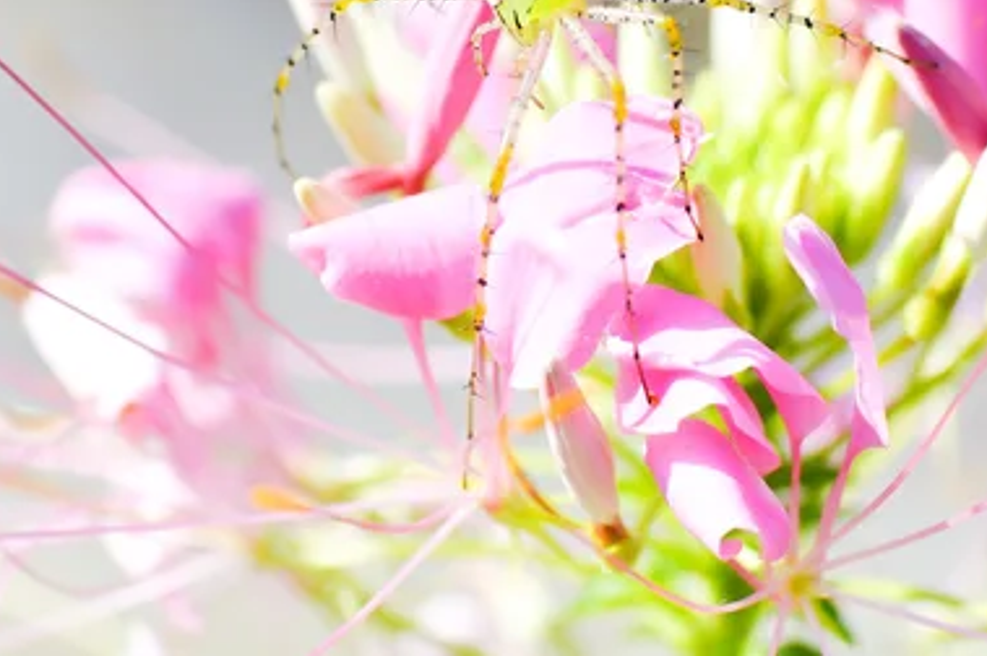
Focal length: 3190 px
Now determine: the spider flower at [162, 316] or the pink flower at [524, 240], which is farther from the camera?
The spider flower
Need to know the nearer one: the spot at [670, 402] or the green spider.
The spot at [670, 402]
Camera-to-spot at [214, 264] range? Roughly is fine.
10 in
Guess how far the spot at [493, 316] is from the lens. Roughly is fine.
9 in
